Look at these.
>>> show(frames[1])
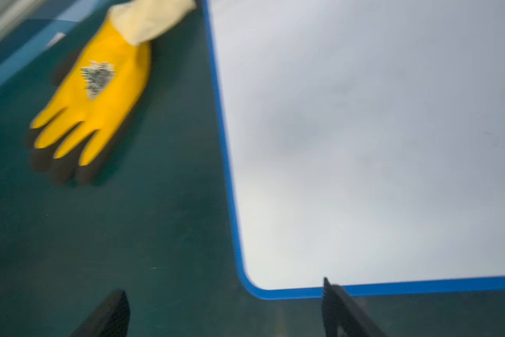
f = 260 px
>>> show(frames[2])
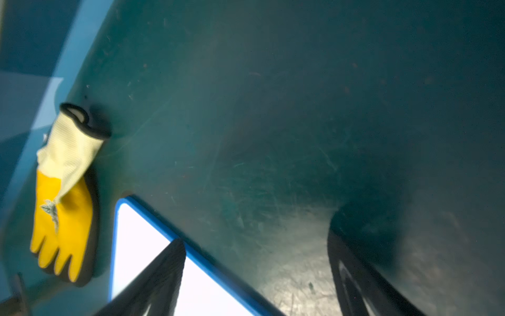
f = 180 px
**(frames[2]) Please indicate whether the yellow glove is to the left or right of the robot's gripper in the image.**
Left.

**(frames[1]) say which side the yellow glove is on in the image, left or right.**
Left.

